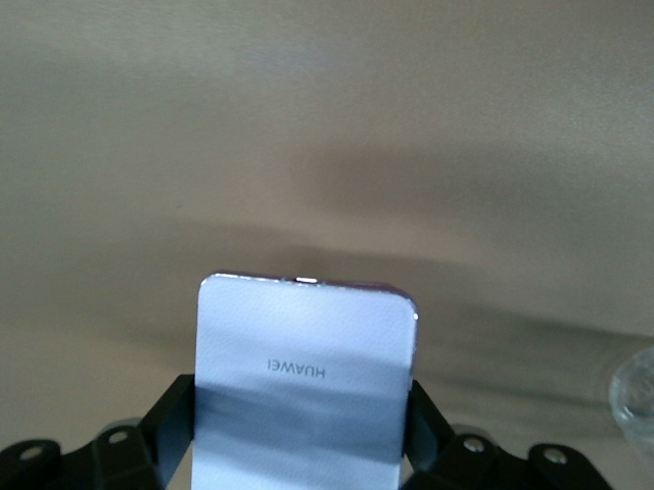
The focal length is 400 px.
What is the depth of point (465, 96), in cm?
17.6
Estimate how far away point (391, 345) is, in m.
0.13
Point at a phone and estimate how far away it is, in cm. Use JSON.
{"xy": [305, 357], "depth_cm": 13.1}
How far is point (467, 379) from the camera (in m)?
0.22
